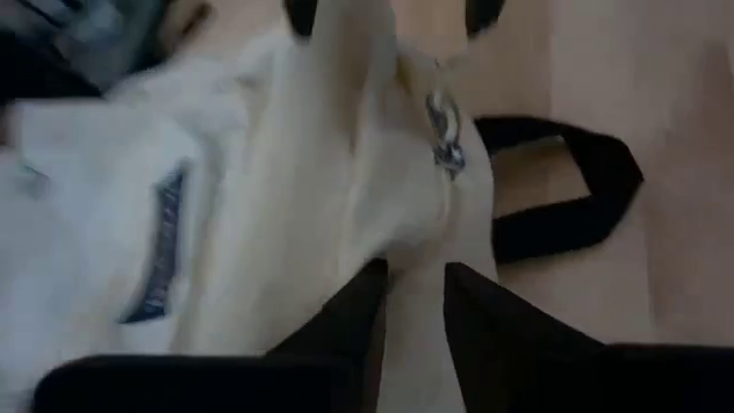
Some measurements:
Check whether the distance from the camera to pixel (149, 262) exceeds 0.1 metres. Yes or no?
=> Yes
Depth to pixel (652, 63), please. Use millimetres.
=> The camera is 222 millimetres from pixel (652, 63).
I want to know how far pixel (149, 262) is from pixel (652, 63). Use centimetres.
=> 33.6 centimetres or so.
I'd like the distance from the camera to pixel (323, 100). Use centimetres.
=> Maybe 14.6 centimetres.
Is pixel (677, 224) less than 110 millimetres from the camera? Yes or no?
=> No
